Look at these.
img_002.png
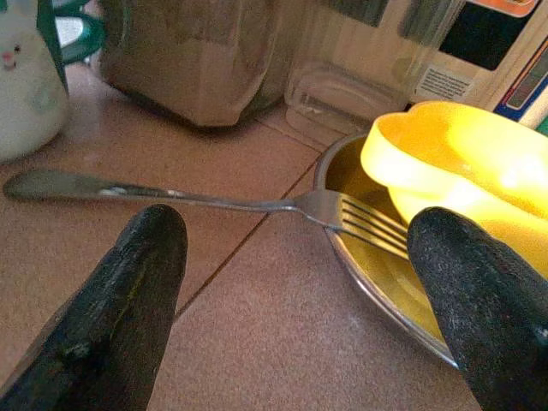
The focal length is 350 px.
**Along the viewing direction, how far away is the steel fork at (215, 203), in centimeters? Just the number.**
17.7

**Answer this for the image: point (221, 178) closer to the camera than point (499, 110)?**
yes

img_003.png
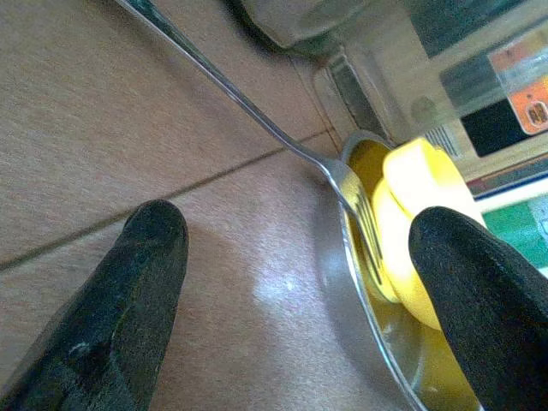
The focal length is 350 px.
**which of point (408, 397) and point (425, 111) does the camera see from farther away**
point (425, 111)

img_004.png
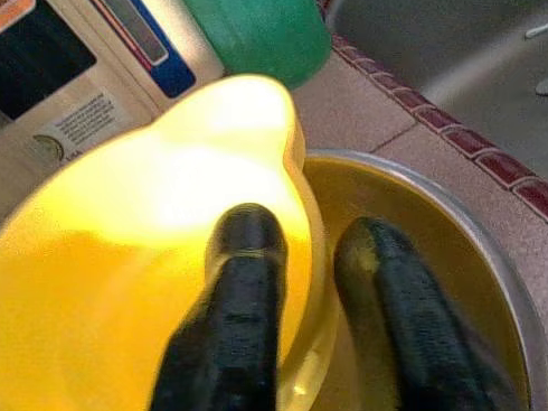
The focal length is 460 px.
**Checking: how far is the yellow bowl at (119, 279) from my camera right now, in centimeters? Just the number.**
16.7

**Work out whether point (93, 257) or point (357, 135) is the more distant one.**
point (357, 135)

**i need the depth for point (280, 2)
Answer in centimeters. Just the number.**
21.6

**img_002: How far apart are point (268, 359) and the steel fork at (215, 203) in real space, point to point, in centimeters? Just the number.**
8.1

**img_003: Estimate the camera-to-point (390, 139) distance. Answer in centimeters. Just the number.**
24.4

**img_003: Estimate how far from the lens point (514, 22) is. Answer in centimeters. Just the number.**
21.9

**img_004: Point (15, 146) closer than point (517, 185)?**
no

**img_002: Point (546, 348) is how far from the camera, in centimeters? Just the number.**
5.4

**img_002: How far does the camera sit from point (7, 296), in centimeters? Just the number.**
12.6

